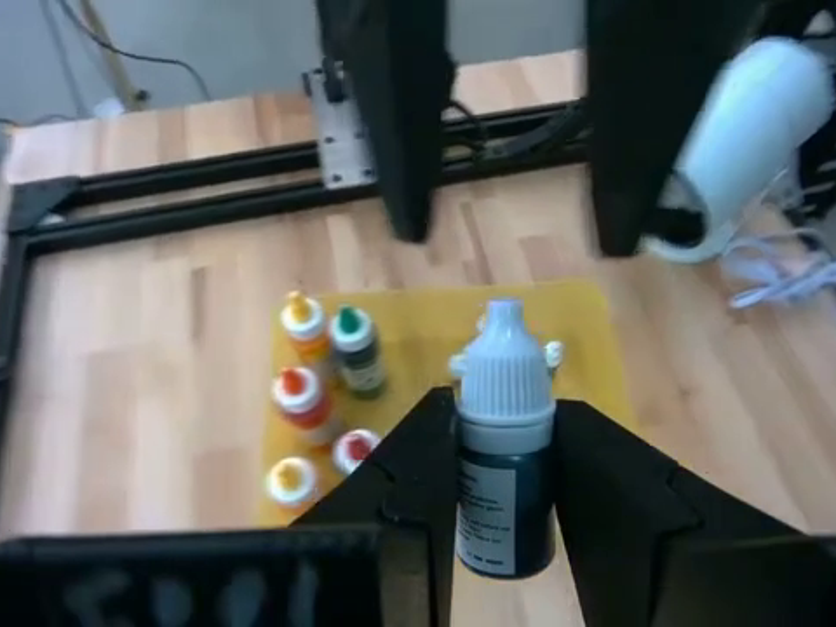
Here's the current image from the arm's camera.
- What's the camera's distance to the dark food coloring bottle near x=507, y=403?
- approx. 9.1 cm
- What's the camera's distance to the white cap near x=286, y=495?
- approx. 32.8 cm
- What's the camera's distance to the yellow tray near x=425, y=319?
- approx. 50.0 cm
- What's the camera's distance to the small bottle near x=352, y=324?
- approx. 38.1 cm
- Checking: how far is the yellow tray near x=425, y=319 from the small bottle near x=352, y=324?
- approx. 12.6 cm
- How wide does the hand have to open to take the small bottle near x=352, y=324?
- approx. 3.0 cm
